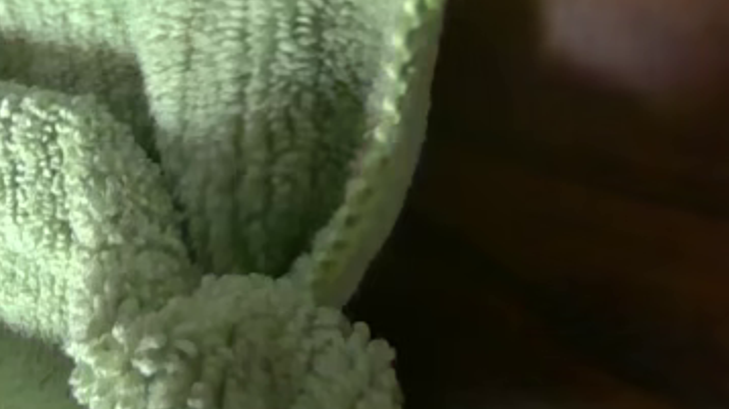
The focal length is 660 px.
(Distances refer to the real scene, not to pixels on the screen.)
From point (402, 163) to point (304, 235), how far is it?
1.9 centimetres

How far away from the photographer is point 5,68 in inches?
4.41

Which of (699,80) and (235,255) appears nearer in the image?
(699,80)

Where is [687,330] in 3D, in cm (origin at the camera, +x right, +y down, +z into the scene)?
(3.0, 1.2, 6.8)

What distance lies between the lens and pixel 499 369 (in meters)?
0.081

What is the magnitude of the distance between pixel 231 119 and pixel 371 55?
0.022m

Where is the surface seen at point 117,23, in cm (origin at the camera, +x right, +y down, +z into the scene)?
(-3.7, -2.7, 9.2)

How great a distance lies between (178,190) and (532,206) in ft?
0.158

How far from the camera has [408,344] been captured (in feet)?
0.285

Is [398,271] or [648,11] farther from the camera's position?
[398,271]

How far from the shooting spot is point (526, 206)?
0.234ft

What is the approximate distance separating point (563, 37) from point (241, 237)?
47 millimetres

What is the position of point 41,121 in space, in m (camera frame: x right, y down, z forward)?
(-0.050, -0.013, 0.096)

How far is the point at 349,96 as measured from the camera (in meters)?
0.075

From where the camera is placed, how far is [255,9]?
0.253 ft

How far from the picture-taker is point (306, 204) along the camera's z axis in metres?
0.083

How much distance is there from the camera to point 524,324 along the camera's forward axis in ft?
0.253

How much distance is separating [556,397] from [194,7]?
0.207 ft

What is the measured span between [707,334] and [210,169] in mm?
58

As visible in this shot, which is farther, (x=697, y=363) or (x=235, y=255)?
(x=235, y=255)

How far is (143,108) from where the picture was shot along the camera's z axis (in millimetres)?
95
